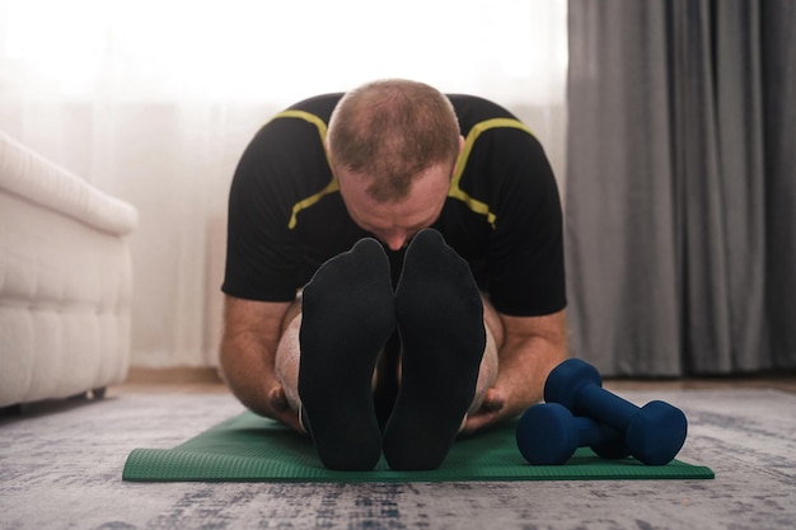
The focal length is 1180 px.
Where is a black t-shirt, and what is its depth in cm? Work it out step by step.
Location: (469, 216)
Edge pixels: (230, 203), (561, 216)
Size in pixels = √((561 − 230)² + (216 − 203)²) = 331 px
Actual size ≈ 43.9 cm
Depth = focal length × actual size / size in pixels = 1180 × 43.9 / 331 = 156.5 cm
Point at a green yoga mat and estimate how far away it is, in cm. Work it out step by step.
Location: (300, 463)
Edge pixels: (127, 458), (712, 473)
Size in pixels = √((712 − 127)² + (473 − 458)²) = 585 px
Actual size ≈ 62.0 cm
Depth = focal length × actual size / size in pixels = 1180 × 62.0 / 585 = 125.1 cm
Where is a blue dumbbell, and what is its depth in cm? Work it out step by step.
Location: (619, 413)
Edge pixels: (551, 374), (680, 448)
Size in pixels = √((680 − 551)² + (448 − 374)²) = 149 px
Actual size ≈ 16.1 cm
Depth = focal length × actual size / size in pixels = 1180 × 16.1 / 149 = 127.5 cm
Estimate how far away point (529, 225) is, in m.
1.575
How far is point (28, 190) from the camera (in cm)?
176.2
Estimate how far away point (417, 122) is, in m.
1.359
